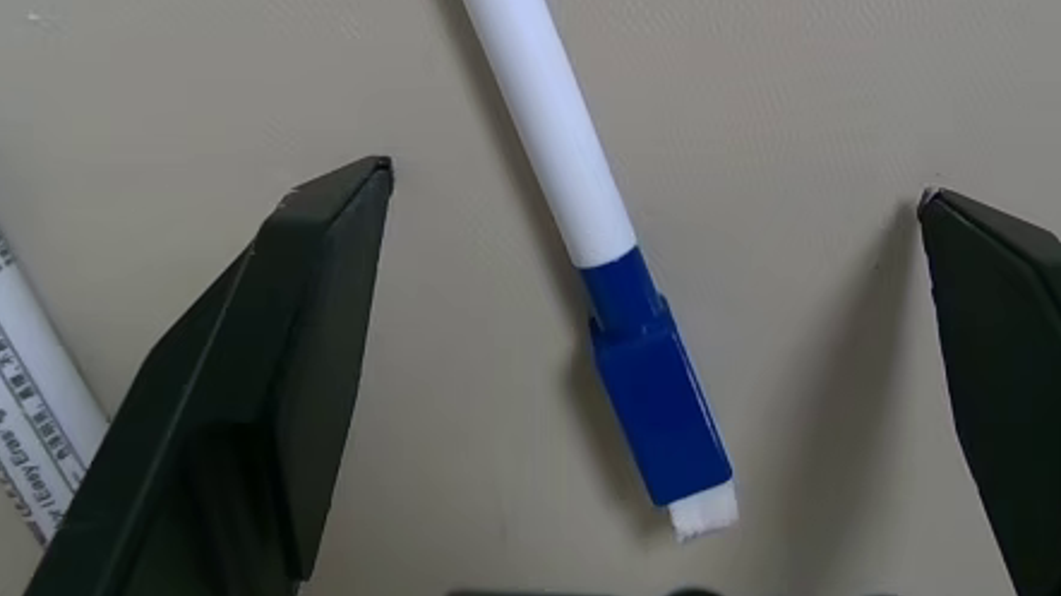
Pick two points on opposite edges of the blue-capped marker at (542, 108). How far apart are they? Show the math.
Physical size ≈ 1.0 cm
Edges: (514, 120), (581, 93)
Size in pixels = √((581 − 514)² + (120 − 93)²) = 72 px
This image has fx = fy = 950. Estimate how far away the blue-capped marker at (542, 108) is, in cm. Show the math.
Distance from the camera = focal length × physical size ÷ size in pixels = 950 × 1.0 ÷ 72 = 13.2 cm
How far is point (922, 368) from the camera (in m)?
0.155
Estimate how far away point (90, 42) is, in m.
0.138
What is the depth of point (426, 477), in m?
0.156
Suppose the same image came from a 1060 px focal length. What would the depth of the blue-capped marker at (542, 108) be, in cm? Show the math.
Distance from the camera = focal length × physical size ÷ size in pixels = 1060 × 1.0 ÷ 72 = 14.7 cm
